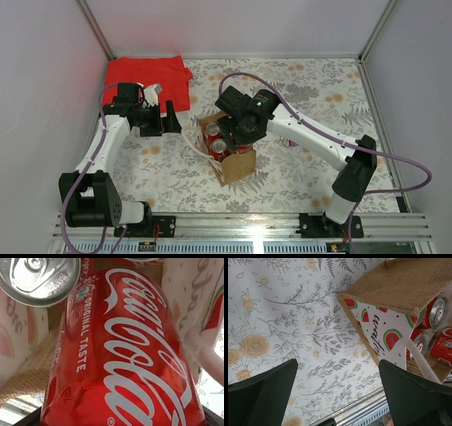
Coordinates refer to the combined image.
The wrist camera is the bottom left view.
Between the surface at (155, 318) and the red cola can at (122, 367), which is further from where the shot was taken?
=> the surface at (155, 318)
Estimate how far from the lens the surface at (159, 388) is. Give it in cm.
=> approx. 9.8 centimeters
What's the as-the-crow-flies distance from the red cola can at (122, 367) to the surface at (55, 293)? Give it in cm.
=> approx. 9.7 centimeters
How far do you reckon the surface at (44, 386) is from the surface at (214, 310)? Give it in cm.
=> approx. 11.4 centimeters
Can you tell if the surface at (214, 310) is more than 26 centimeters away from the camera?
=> no
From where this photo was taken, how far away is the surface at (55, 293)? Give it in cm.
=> approx. 18.3 centimeters
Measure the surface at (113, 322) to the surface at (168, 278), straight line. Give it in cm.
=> approx. 16.0 centimeters
